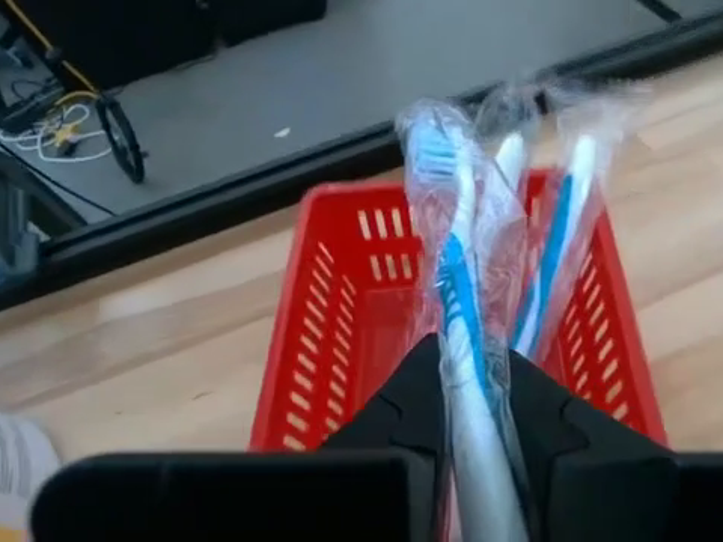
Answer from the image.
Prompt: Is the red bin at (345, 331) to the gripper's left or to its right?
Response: left

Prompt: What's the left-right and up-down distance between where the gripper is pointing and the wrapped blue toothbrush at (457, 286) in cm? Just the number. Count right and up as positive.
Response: [-0.1, 1.4]

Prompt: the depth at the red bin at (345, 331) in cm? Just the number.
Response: 20.2

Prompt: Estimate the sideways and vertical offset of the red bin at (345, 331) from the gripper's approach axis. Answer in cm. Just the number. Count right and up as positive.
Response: [-4.0, -3.6]

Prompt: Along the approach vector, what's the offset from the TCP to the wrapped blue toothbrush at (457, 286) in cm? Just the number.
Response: 1.0

